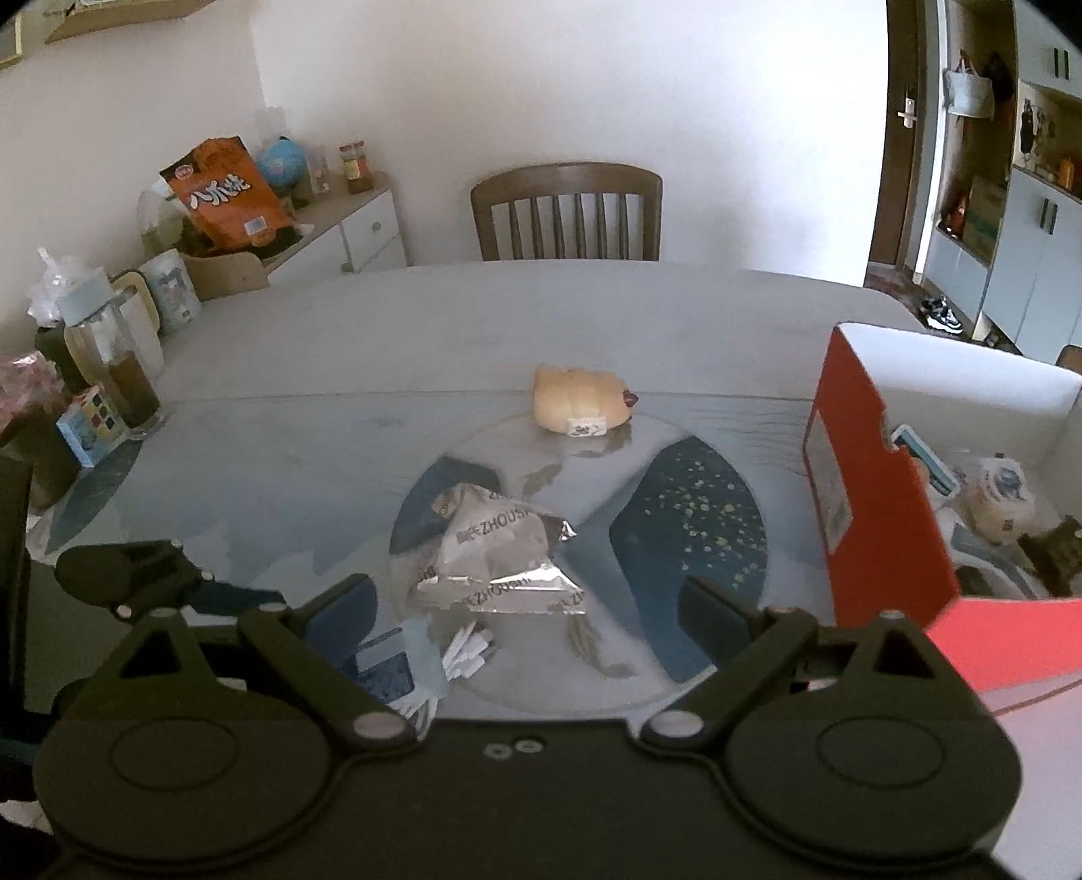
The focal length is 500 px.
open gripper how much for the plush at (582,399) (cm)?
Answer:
4.8 cm.
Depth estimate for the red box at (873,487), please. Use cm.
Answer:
21.7 cm.
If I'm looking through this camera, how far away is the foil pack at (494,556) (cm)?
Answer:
25.7 cm.
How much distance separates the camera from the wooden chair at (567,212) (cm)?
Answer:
113.1 cm.
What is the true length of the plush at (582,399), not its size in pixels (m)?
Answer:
0.075 m.
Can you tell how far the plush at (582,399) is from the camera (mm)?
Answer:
353 mm.
